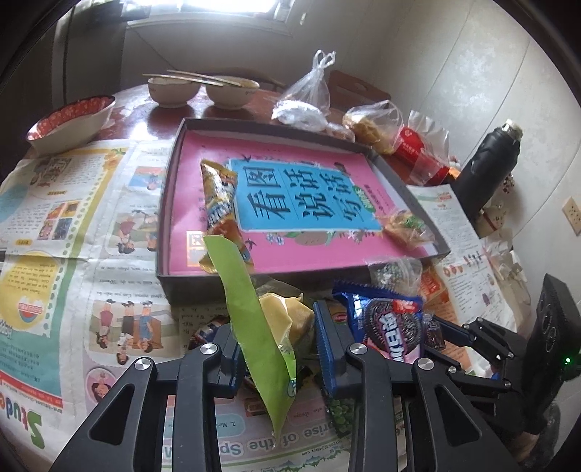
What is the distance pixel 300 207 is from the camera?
22.7cm

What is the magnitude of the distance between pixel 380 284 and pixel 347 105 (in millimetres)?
1241

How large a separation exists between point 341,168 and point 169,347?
0.309m

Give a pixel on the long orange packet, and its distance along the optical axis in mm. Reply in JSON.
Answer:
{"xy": [220, 203], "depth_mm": 154}

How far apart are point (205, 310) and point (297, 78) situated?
1380mm

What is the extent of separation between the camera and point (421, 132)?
456 millimetres

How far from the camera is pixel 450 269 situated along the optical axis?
0.902ft

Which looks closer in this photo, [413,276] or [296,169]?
[413,276]

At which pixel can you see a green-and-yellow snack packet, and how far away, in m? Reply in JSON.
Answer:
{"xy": [254, 312], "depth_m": 0.073}

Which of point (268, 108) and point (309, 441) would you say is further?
point (268, 108)

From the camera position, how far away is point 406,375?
65 mm

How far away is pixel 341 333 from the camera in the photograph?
93 mm

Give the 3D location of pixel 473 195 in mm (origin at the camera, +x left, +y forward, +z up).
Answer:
(-438, 378, 125)

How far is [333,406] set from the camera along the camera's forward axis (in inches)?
4.70

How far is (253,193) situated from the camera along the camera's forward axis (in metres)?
0.219

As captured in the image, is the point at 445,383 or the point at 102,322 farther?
the point at 102,322

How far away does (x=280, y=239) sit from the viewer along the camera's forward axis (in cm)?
19.3

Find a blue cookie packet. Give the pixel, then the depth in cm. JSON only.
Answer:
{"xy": [389, 327], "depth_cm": 11.7}

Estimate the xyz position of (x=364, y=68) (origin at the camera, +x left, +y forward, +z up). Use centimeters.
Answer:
(-50.2, 102.6, 115.9)

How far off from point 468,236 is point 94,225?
0.605 m
